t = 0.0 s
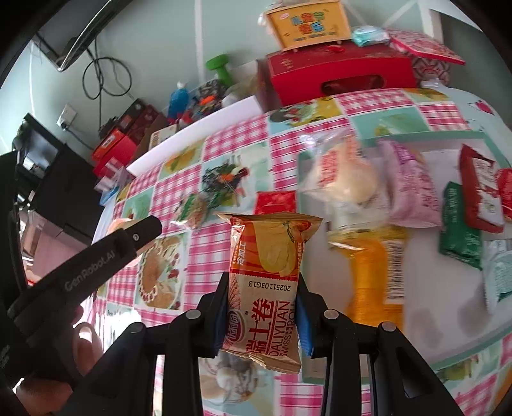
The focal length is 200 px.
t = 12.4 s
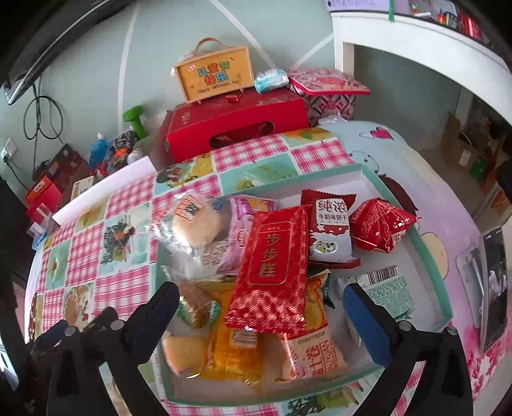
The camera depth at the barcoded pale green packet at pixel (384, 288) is 6 in.
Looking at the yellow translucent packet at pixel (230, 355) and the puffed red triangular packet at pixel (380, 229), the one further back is the puffed red triangular packet.
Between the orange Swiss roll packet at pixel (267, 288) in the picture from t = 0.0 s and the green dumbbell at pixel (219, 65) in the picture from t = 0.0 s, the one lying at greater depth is the green dumbbell.
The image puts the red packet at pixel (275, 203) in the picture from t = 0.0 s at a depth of 9 in.
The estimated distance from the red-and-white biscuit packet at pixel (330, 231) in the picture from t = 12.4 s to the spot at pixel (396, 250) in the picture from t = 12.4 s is 4 in.
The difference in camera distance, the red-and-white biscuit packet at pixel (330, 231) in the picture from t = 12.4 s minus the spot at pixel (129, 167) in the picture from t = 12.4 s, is -7 in.
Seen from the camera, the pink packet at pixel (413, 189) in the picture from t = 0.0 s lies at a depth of 5 in.
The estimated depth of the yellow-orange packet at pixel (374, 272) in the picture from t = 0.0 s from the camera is 4 in.
